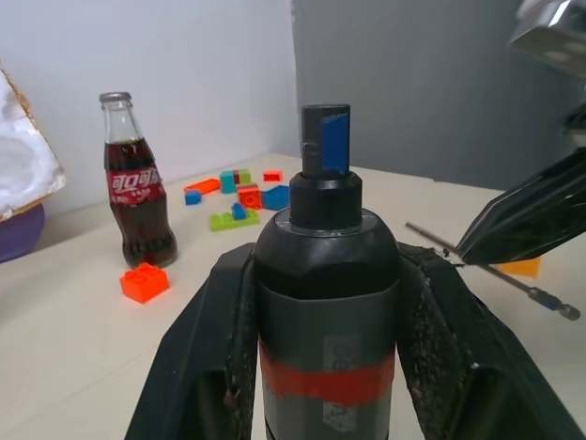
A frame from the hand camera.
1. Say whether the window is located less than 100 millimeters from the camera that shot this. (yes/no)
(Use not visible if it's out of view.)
not visible
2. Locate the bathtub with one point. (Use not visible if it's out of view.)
not visible
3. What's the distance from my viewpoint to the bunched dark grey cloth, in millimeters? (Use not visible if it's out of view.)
not visible
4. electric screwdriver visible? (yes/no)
yes
